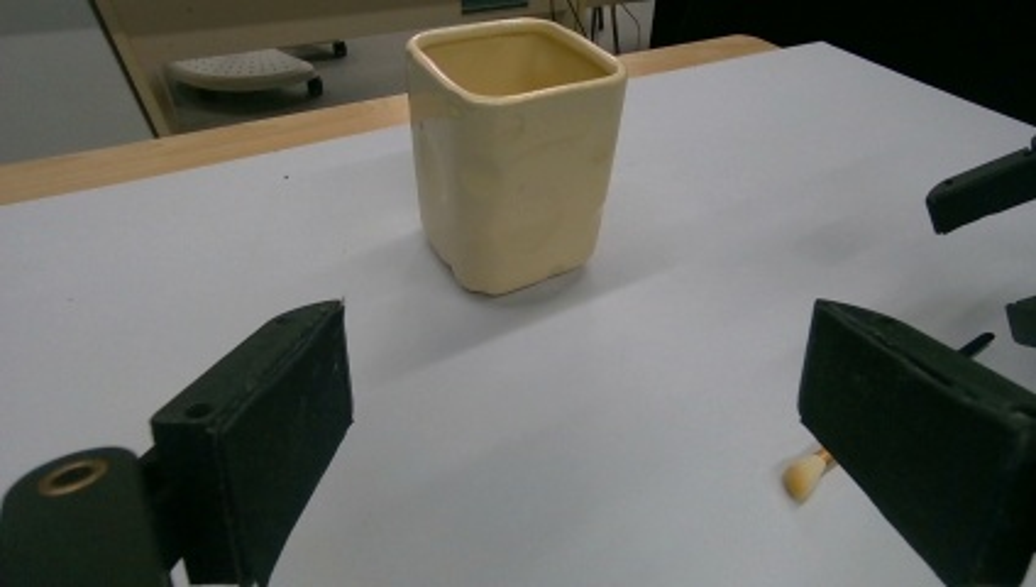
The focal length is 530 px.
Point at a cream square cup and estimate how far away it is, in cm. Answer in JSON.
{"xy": [487, 201], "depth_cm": 23.0}
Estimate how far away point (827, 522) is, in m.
0.20
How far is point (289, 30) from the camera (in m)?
1.25
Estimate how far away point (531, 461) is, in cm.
21.3
